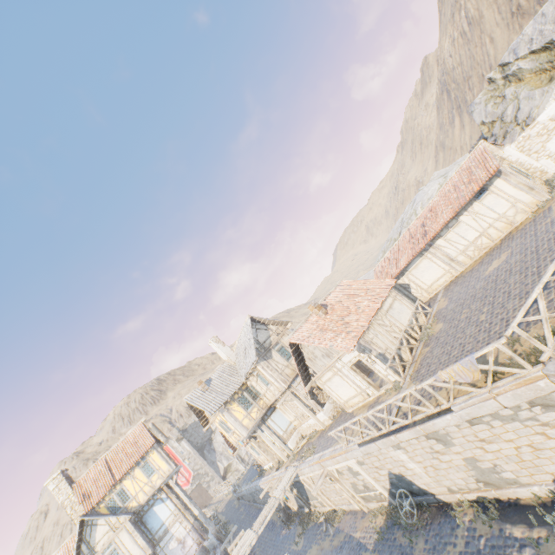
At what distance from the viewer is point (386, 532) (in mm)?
12906

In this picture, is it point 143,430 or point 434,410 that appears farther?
point 143,430

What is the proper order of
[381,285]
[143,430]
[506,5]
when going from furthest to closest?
[506,5] → [143,430] → [381,285]

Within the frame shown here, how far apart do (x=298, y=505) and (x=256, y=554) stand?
22.0ft

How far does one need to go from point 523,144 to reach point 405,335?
13336mm

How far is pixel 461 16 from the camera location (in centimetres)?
4794

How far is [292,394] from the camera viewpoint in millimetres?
21906

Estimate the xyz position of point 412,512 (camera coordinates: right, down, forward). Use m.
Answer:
(6.02, 10.48, 12.40)

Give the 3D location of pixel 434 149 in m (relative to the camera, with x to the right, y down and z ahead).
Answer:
(41.19, -33.48, 72.62)

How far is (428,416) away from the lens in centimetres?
995

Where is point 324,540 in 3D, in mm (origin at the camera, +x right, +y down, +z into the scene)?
(2863, 15946, 16812)

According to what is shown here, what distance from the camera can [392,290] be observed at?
18547mm

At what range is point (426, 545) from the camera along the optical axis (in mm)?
10609

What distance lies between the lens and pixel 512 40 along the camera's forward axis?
36.0m

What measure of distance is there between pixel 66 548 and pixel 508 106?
49647 millimetres

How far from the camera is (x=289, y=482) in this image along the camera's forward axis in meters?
18.3

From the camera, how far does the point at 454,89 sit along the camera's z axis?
53.6m

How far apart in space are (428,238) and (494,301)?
739 cm

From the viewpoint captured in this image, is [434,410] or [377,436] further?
[377,436]

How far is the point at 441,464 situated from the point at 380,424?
93.7 inches

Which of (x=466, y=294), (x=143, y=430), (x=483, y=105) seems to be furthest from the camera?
(x=143, y=430)

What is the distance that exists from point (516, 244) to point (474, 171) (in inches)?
207

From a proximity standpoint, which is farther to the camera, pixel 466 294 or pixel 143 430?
pixel 143 430
